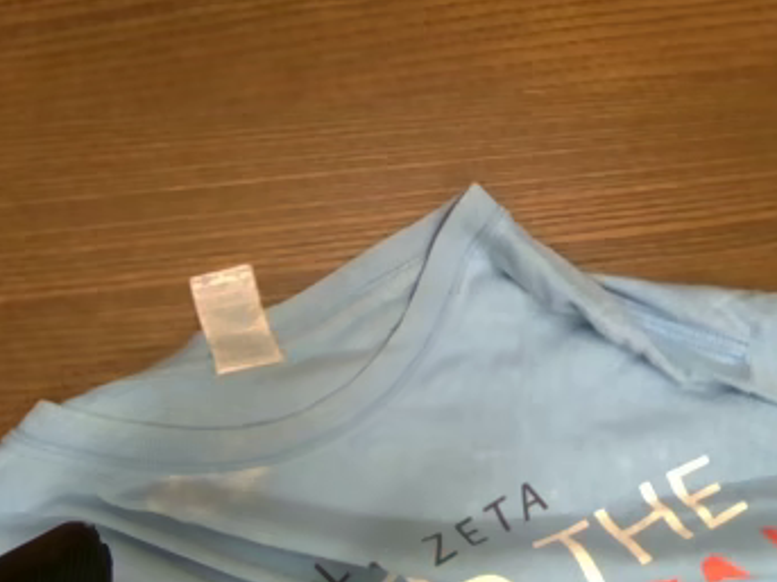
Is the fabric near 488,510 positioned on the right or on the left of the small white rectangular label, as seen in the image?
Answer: right
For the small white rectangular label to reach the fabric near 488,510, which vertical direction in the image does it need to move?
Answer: down
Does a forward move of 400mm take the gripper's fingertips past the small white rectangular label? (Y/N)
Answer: Y
